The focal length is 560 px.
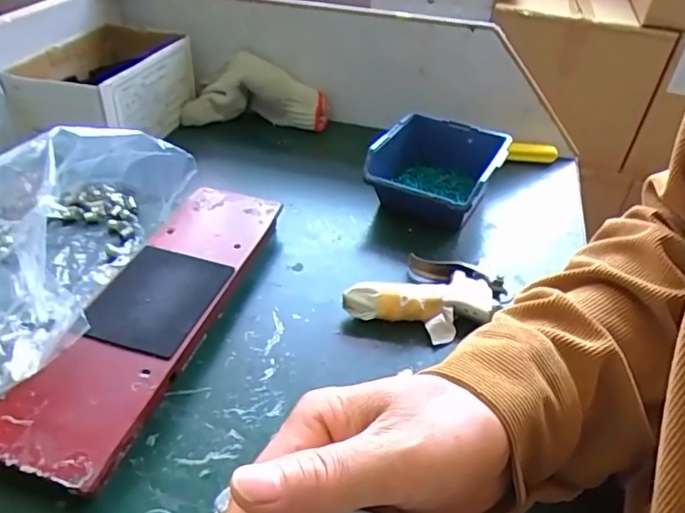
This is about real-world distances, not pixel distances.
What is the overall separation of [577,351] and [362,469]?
0.415 feet

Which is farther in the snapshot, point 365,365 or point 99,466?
point 365,365

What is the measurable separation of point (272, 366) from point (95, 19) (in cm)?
50.9

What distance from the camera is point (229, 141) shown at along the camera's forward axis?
66.4 cm

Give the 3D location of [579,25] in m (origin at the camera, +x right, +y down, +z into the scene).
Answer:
(0.560, -0.547, 1.324)

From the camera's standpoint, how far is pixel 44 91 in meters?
0.528

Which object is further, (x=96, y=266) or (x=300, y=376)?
(x=96, y=266)

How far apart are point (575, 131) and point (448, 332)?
1158 mm

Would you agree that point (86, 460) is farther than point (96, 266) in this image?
No

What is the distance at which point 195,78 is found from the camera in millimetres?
678

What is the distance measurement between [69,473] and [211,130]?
466mm

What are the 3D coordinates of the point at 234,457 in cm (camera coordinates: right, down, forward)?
(-6.5, 12.1, 33.6)

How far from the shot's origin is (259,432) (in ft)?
1.152

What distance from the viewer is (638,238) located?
0.323m

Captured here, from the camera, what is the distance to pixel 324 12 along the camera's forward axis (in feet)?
2.191

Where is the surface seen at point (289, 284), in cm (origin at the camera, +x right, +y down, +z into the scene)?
(-4.4, 2.3, 46.2)

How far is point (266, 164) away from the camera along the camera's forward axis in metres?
0.625

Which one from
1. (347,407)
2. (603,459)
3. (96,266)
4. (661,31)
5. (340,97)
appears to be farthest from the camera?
(661,31)

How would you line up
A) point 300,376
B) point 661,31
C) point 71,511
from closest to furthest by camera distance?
point 71,511 < point 300,376 < point 661,31

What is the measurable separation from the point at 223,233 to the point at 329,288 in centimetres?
10.2

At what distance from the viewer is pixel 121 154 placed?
1.519ft

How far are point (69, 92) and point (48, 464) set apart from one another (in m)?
0.360

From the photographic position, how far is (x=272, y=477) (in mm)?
195
